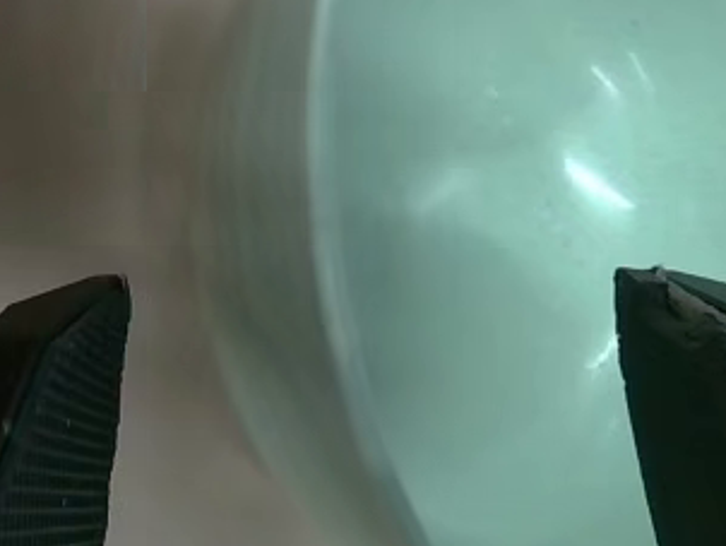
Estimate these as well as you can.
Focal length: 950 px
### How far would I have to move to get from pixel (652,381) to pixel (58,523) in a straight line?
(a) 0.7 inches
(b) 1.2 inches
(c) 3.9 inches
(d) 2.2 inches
(d)

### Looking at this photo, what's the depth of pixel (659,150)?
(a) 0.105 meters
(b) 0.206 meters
(b)

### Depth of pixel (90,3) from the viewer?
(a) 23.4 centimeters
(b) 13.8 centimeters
(b)

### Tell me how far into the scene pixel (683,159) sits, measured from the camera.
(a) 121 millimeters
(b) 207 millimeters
(b)

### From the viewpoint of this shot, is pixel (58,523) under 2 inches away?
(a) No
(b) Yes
(a)

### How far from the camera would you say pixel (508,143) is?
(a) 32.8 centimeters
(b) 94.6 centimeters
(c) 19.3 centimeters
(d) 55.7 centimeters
(c)

